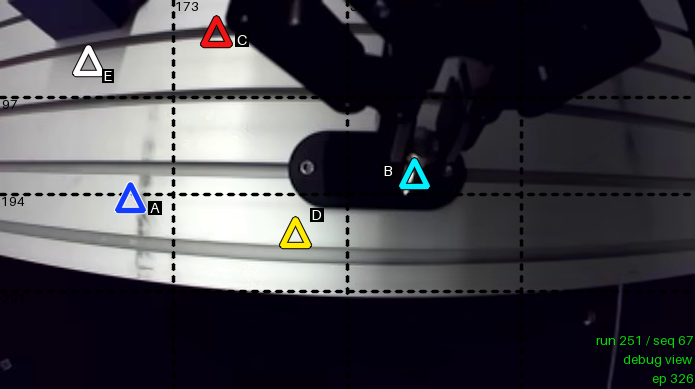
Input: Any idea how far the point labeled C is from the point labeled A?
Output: Straight line: 13.1 cm.
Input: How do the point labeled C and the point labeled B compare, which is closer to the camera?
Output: That's the point labeled B.
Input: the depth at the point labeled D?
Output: Roughly 23.2 cm.
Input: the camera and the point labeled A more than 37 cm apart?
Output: No
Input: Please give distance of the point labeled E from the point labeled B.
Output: Close to 26.3 cm.
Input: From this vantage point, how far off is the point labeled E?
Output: Roughly 25.2 cm from the viewpoint.
